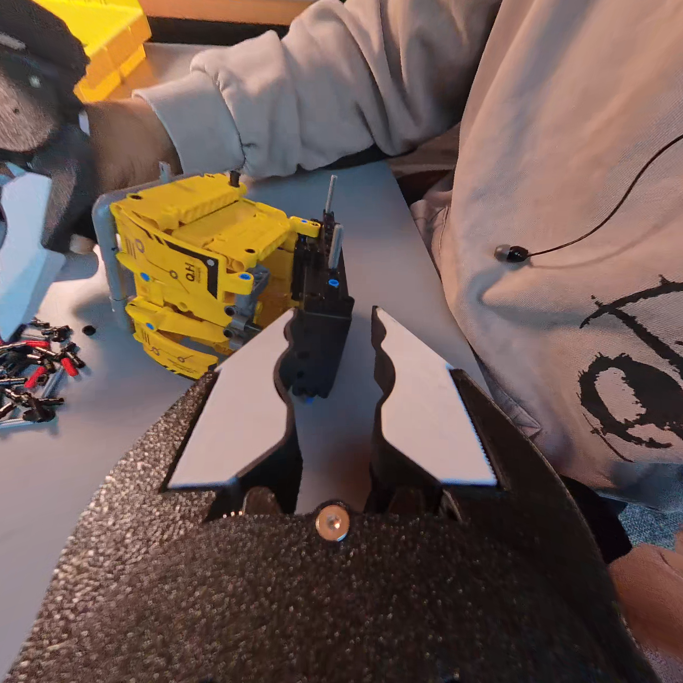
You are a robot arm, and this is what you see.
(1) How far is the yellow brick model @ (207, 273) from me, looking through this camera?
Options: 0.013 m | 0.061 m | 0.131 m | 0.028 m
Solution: 0.131 m
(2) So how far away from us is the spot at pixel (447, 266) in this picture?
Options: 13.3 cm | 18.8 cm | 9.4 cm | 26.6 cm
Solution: 26.6 cm
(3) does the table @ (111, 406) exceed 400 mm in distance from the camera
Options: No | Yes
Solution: No
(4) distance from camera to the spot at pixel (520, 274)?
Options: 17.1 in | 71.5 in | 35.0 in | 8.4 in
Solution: 8.4 in
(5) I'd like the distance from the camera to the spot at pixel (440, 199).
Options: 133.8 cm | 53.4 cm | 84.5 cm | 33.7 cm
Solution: 33.7 cm
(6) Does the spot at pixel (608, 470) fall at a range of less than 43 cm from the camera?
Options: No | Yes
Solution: Yes
